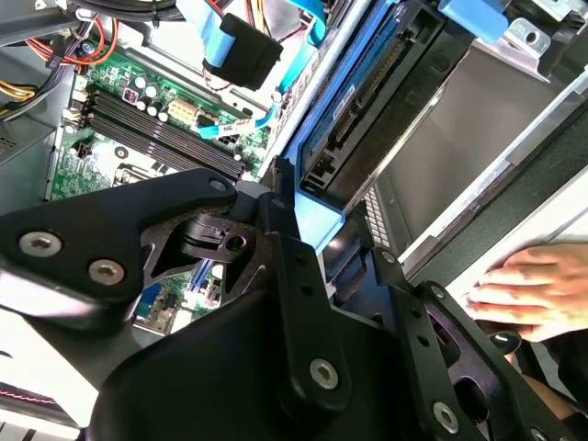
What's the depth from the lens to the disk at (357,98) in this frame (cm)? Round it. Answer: about 12 centimetres
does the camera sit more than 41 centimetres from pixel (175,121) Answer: no
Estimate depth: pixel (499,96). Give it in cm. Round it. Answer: about 19 centimetres
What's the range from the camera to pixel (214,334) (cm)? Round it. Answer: about 7 centimetres
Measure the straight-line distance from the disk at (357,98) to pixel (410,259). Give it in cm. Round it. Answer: about 9 centimetres
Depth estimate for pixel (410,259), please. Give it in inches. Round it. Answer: about 7 inches
